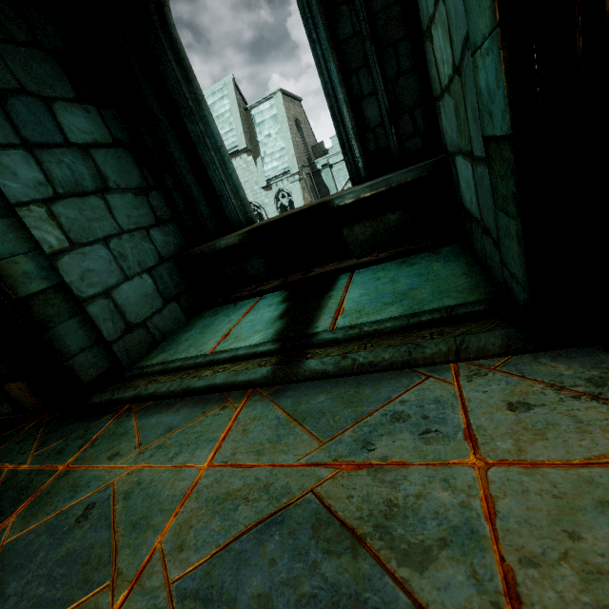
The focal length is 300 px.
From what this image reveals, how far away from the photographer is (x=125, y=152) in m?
3.33

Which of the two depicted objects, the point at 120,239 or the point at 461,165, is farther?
the point at 120,239

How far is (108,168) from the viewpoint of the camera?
3107 millimetres

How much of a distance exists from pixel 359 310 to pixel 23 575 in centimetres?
207

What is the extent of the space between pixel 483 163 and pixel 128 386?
9.49 ft

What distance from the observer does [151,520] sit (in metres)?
1.23

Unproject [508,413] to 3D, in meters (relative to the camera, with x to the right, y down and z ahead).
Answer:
(0.72, 0.38, 1.07)

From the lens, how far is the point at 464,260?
229cm

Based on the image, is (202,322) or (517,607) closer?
(517,607)

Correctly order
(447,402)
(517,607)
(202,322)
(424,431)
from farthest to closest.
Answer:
(202,322) → (447,402) → (424,431) → (517,607)

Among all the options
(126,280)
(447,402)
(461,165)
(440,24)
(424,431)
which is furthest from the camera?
(126,280)

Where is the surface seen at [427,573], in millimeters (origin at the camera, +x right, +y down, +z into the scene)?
(309, 674, 764)

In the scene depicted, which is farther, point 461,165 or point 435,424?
point 461,165

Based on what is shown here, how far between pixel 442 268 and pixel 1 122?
140 inches

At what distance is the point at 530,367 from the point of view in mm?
1219

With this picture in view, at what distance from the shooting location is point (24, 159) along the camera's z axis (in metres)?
2.43

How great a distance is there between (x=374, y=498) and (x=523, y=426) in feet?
1.80

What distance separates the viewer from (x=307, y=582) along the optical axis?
839mm

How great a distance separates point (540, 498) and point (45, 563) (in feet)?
5.93

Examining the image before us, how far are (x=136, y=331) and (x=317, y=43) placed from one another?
126 inches

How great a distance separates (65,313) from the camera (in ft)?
8.22

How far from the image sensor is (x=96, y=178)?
9.75 feet

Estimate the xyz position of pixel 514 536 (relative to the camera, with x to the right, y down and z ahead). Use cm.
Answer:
(53, 59, 77)
